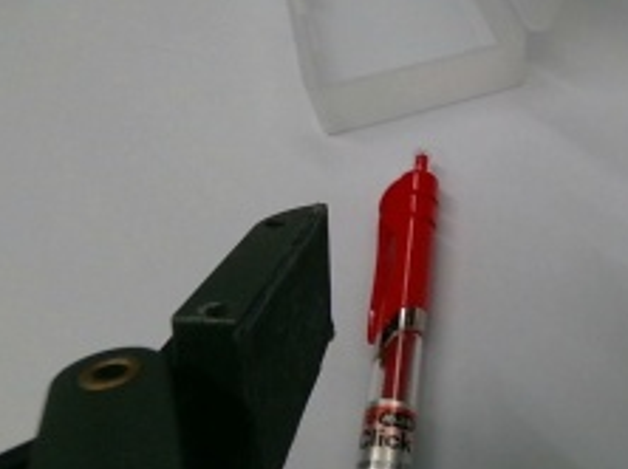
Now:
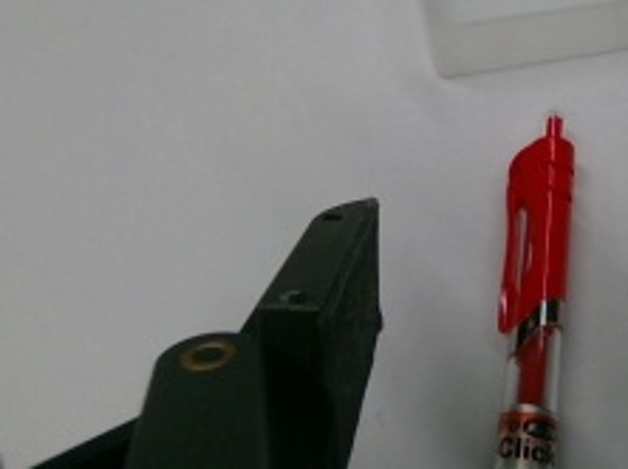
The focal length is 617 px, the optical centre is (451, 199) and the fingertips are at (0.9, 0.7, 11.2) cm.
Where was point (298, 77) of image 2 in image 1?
[202, 149]
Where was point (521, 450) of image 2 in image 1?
[377, 439]
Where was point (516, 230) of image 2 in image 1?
[385, 254]
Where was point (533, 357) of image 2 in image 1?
[393, 358]
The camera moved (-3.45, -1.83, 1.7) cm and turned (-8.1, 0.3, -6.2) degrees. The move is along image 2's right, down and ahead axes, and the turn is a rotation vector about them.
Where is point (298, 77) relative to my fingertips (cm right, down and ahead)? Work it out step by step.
Match in image 1: (202, 149)
Lens distortion: small
With the camera's turn undone = (202, 149) rotated by (8.1, -0.3, 6.2) degrees = (204, 32)
Shift in x = 204 - 298 = -94 px
Pixels from centre = 204 - 451 = -247 px
Depth = (focal length * move right - pixels from centre * move ahead) / shift = (617 * (-3.45) - (-247) * 1.7) / (-94) = (-2128.65 - (-419.9)) / (-94) = -1708.75 / (-94) = 18.2 cm
Right of the camera = (x - centre x) * depth / focal length = (298 - 451) * 18.2 / 617 = -4.5 cm
Down from the camera = (y - centre y) * depth / focal length = (77 - 199) * 18.2 / 617 = -3.6 cm
Offset = (right, down, depth) - fingertips = (-4.5, -3.6, 18.2) - (0.9, 0.7, 11.2) = (-5.4, -4.3, 7.0) cm
Between the fingers? no
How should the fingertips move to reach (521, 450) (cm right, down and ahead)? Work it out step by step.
Match in image 1: (377, 439)
Lens distortion: small
With the camera's turn undone = (377, 439) rotated by (8.1, -0.3, 6.2) degrees = (357, 334)
Shift in x = 357 - 521 = -164 px
Pixels from centre = 357 - 451 = -94 px
Depth = (focal length * move right - pixels from centre * move ahead) / shift = (617 * (-3.45) - (-94) * 1.7) / (-164) = (-2128.65 - (-159.8)) / (-164) = -1968.85 / (-164) = 12.0 cm
Right of the camera = (x - centre x) * depth / focal length = (521 - 451) * 12.0 / 617 = 1.4 cm
Down from the camera = (y - centre y) * depth / focal length = (450 - 199) * 12.0 / 617 = 4.9 cm
Offset = (right, down, depth) - fingertips = (1.4, 4.9, 12.0) - (0.9, 0.7, 11.2) = (0.5, 4.2, 0.8) cm
Between the fingers? no
